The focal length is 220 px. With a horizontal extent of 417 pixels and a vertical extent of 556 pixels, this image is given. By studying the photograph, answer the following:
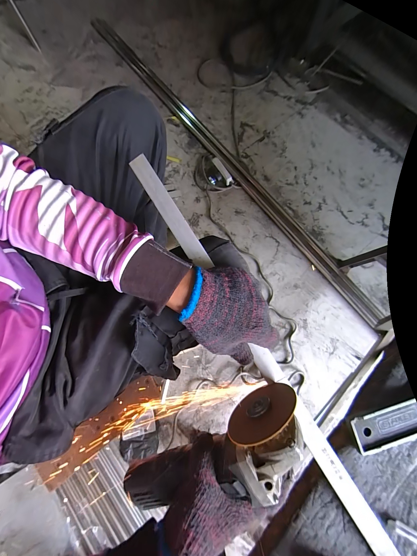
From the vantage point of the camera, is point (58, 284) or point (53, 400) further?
point (58, 284)

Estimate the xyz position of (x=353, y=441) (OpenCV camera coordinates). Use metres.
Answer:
(0.205, 0.231, 0.309)

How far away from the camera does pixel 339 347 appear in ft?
2.37

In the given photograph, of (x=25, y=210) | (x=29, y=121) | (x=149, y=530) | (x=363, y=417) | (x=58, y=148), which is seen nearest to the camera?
(x=25, y=210)

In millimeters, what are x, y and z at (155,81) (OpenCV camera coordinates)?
(-228, -840, 933)

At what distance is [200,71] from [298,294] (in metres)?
0.98

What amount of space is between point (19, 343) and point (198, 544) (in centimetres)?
28.1

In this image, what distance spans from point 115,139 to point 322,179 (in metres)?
0.80

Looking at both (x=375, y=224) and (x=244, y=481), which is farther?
(x=375, y=224)

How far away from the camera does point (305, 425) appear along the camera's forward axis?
0.929 ft

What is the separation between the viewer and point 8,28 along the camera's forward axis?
1.01 m

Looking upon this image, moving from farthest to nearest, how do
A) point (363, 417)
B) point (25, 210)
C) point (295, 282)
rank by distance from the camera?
1. point (295, 282)
2. point (363, 417)
3. point (25, 210)

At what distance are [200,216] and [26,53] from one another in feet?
3.63

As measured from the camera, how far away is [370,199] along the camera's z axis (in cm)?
83.9

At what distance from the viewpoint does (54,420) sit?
0.27m

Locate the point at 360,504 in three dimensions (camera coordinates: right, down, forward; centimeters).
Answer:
(19.4, 28.8, 27.8)

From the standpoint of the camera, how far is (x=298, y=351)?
2.344 ft

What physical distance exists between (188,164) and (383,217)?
2.520ft

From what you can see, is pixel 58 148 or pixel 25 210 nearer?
pixel 25 210

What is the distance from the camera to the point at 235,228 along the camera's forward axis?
799 mm

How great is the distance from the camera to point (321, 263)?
77.6 centimetres

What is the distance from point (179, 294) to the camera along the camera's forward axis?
9.24 inches

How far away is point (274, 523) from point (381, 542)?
0.418 ft
